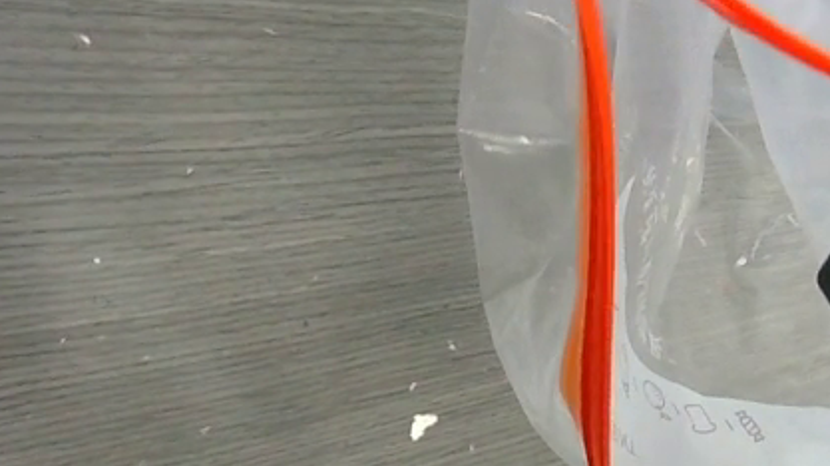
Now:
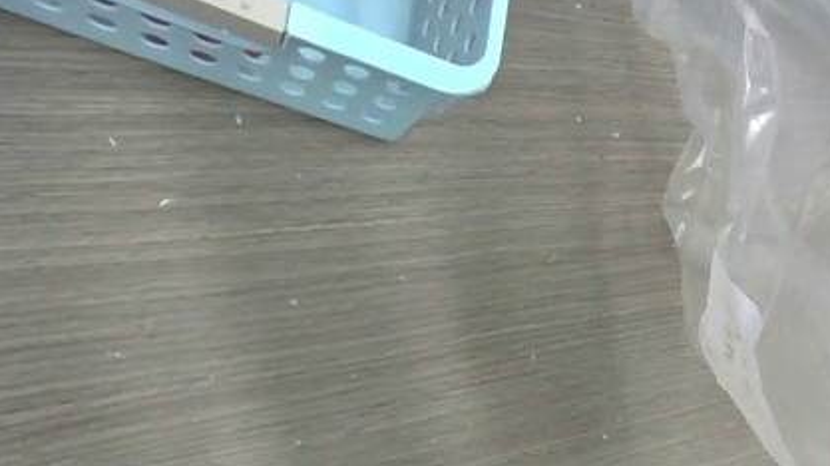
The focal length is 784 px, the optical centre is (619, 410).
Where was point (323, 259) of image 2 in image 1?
out of view
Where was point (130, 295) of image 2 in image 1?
out of view
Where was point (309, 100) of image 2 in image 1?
out of view
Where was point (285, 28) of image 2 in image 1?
out of view
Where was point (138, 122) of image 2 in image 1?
out of view
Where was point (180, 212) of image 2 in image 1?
out of view
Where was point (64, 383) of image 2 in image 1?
out of view
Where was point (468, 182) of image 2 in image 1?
out of view
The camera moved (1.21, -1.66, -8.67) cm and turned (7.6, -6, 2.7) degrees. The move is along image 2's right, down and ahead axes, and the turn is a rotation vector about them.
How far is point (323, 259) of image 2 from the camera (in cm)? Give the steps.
Same point in image 1: out of view, so can't triangulate
Depth ≈ 30.3 cm
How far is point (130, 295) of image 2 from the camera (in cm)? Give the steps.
Same point in image 1: out of view, so can't triangulate
Depth ≈ 26.6 cm
